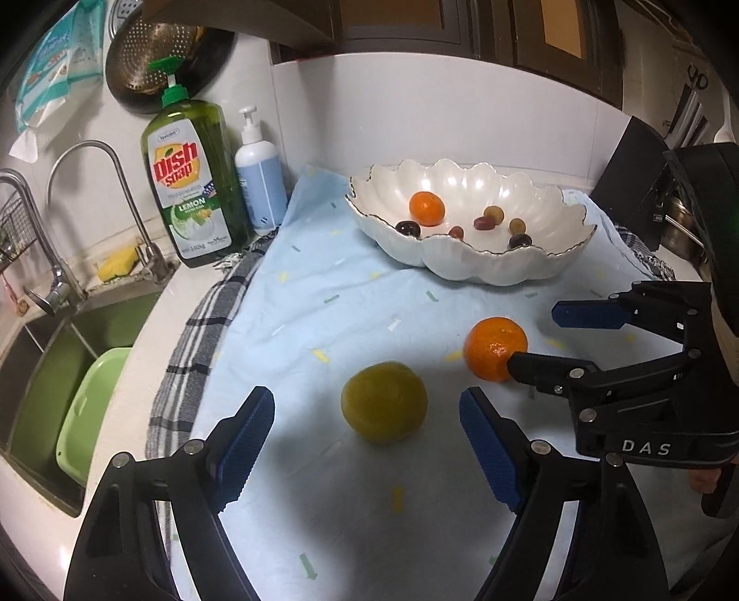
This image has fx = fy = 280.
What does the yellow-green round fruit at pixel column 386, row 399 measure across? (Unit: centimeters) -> The physical width of the yellow-green round fruit at pixel column 386, row 399 comes out to 4.5 cm.
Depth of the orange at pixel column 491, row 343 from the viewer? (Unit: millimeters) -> From where the picture was taken, the orange at pixel column 491, row 343 is about 171 mm away.
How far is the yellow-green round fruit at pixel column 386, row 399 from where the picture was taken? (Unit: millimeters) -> From the lens, the yellow-green round fruit at pixel column 386, row 399 is about 138 mm away.
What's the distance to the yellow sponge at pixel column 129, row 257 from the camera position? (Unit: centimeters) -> The yellow sponge at pixel column 129, row 257 sits 37.2 cm from the camera.
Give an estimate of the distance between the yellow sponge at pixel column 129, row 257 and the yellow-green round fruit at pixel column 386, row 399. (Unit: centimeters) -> The straight-line distance between the yellow sponge at pixel column 129, row 257 and the yellow-green round fruit at pixel column 386, row 399 is 51.5 cm.
